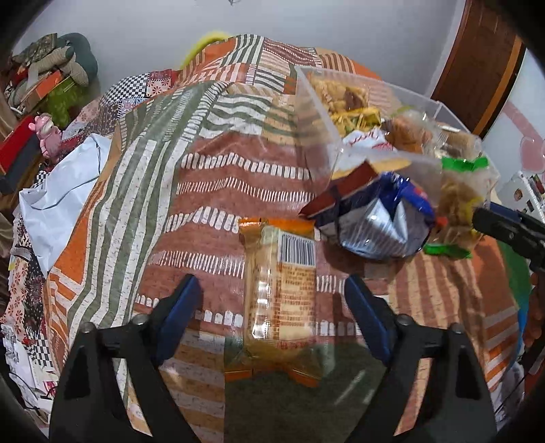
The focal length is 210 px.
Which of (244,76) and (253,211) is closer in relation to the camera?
(253,211)

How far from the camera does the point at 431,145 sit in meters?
0.14

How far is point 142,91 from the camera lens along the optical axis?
60.4cm

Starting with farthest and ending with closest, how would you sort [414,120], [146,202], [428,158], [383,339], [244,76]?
[244,76] → [146,202] → [414,120] → [428,158] → [383,339]

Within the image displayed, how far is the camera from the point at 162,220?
183 mm

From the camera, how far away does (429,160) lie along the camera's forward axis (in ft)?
0.40

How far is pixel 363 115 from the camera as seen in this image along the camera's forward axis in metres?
0.16

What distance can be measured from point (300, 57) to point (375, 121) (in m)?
0.55

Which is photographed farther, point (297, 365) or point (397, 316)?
point (297, 365)

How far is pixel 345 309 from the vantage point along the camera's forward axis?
0.409ft

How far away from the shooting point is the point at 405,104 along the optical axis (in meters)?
0.22

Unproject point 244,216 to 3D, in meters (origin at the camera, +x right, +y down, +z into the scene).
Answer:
(-0.023, -0.003, 0.167)

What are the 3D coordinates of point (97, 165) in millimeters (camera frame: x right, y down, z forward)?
(-428, -134, 363)

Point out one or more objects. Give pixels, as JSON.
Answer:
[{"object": "orange-edged clear cracker pack", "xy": [283, 296]}, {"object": "white plastic bag", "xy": [58, 194]}, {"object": "wooden door", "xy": [477, 65]}]

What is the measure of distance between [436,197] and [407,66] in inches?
81.83

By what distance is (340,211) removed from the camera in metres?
0.12

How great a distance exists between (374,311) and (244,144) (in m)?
0.19

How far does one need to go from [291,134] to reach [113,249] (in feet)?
0.76
